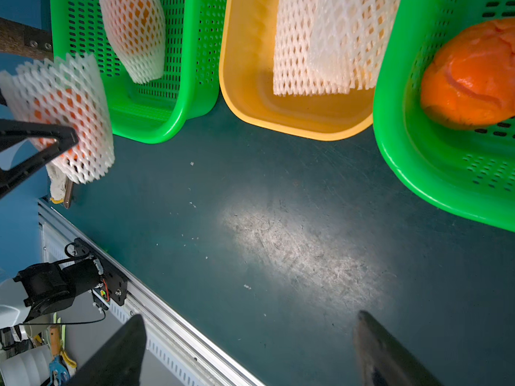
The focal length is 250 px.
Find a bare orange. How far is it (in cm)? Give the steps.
Location: (491, 70)
Edges: (473, 26), (508, 118)
Size in pixels = √((508 − 473)² + (118 − 26)²) = 98 px
Real size ≈ 5.9 cm
Depth = focal length × real size ÷ size in pixels = 250 × 5.9 ÷ 98 = 15.1 cm
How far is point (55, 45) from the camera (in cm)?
34.9
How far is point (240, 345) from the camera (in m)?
0.386
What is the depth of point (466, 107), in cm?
16.0
